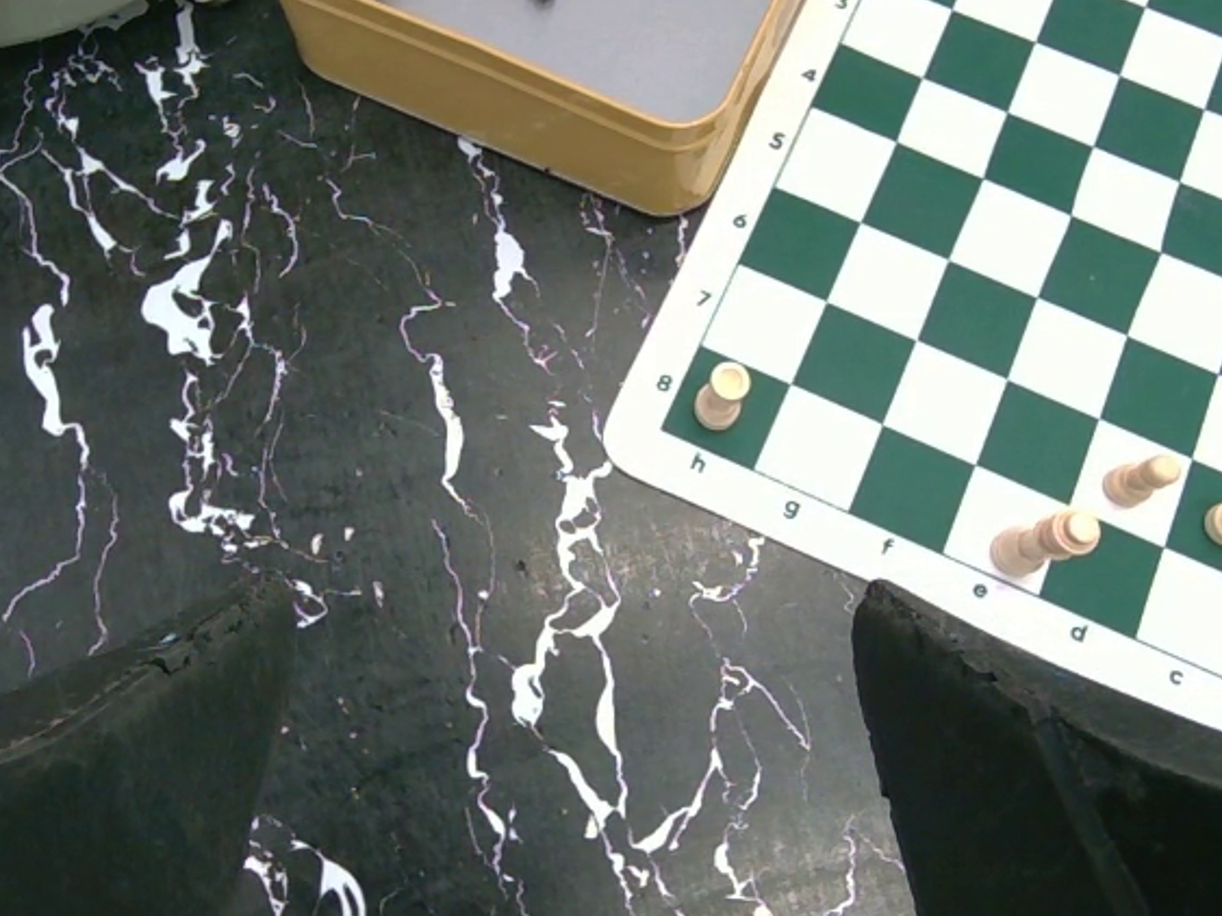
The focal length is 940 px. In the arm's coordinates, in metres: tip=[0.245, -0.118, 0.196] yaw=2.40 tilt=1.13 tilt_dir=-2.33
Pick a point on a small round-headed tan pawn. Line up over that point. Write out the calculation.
Small round-headed tan pawn: at (1136, 478)
Going straight down, the gripper lands at: (561, 667)
Offset right in the image ~ 0.207 m
Offset up in the image ~ 0.066 m
Image right, in the arm's axes = (cos(yaw), sin(yaw)) = (cos(2.40), sin(2.40)) = (-0.737, 0.675)
Image up, in the arm's axes = (-sin(yaw), cos(yaw)) = (-0.675, -0.737)
Move = offset right * image right + offset up * image up = 0.207 * (-0.737, 0.675) + 0.066 * (-0.675, -0.737) = (-0.197, 0.091) m
Goal = tip + move = (0.245, -0.118) + (-0.197, 0.091) = (0.048, -0.027) m
Distance to move = sqrt((-0.197)**2 + 0.091**2) = 0.217 m
Already lined up (within 0.02 m)? 0.217 >= 0.02, so no
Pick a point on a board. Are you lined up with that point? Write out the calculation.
Board: at (1112, 226)
Going straight down, the gripper lands at: (561, 667)
Offset right in the image ~ 0.217 m
Offset up in the image ~ 0.170 m
Image right, in the arm's axes = (cos(yaw), sin(yaw)) = (cos(2.40), sin(2.40)) = (-0.737, 0.675)
Image up, in the arm's axes = (-sin(yaw), cos(yaw)) = (-0.675, -0.737)
Move = offset right * image right + offset up * image up = 0.217 * (-0.737, 0.675) + 0.170 * (-0.675, -0.737) = (-0.275, 0.021) m
Goal = tip + move = (0.245, -0.118) + (-0.275, 0.021) = (-0.030, -0.097) m
Distance to move = sqrt((-0.275)**2 + 0.021**2) = 0.276 m
Lined up (within 0.02 m)? 0.276 >= 0.02, so no
